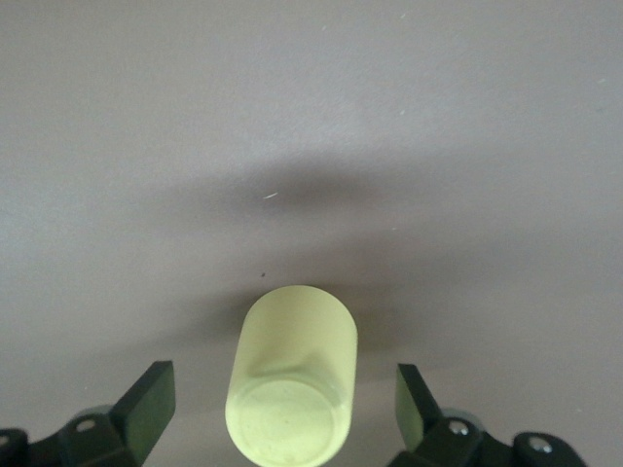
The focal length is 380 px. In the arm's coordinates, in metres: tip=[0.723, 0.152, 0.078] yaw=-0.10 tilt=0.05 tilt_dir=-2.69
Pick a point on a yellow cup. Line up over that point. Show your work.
Yellow cup: pixel (293, 389)
Going straight down, the gripper lands at: (289, 372)
Error right in the image ~ 0.002 m
Error up in the image ~ -0.003 m
Image right, in the arm's axes = (cos(yaw), sin(yaw)) = (cos(-0.10), sin(-0.10)) = (0.995, -0.100)
Image up, in the arm's axes = (-sin(yaw), cos(yaw)) = (0.100, 0.995)
Move = error right * image right + error up * image up = 0.002 * (0.995, -0.100) + (-0.003) * (0.100, 0.995) = (0.002, -0.003) m
Goal = tip + move = (0.723, 0.152) + (0.002, -0.003) = (0.725, 0.149) m
Distance to move = sqrt(0.002**2 + (-0.003)**2) = 0.004 m
Lined up before the move (within 0.02 m)? 0.004 < 0.02, so yes
